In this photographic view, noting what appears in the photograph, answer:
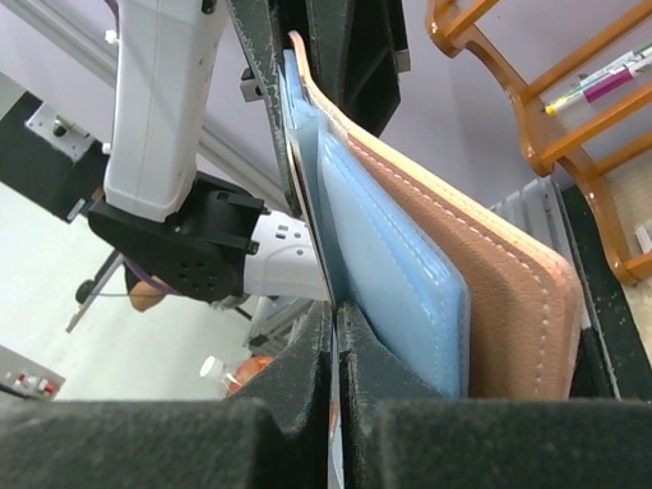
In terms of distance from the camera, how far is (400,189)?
112mm

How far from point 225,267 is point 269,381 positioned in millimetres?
324

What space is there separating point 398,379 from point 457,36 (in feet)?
1.384

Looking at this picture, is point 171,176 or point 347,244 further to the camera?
point 171,176

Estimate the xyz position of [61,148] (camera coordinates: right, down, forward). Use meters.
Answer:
(-0.559, -0.202, 1.071)

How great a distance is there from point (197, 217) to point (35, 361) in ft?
7.861

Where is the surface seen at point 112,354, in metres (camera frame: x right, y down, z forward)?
(-1.078, 0.556, 2.538)

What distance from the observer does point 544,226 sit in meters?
0.633

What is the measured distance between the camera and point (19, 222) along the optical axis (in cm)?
252.4

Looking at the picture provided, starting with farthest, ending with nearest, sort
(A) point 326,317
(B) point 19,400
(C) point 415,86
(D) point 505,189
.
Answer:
(B) point 19,400, (D) point 505,189, (C) point 415,86, (A) point 326,317

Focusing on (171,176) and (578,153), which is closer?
(171,176)

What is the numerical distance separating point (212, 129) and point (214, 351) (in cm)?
224.7

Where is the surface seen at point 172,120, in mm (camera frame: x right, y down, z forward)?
(-102, -82, 337)

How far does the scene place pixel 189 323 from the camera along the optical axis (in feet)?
9.107

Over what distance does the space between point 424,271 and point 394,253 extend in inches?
0.42

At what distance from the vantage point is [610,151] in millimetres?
585

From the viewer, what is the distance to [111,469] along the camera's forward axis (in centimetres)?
3.2

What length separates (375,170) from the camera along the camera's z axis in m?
0.118

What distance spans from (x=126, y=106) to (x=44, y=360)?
8.069 feet

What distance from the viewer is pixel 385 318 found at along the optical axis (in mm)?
116

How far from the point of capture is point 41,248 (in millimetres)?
2533

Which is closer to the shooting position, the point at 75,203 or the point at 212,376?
the point at 212,376

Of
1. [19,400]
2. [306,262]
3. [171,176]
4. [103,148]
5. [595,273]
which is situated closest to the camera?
[171,176]
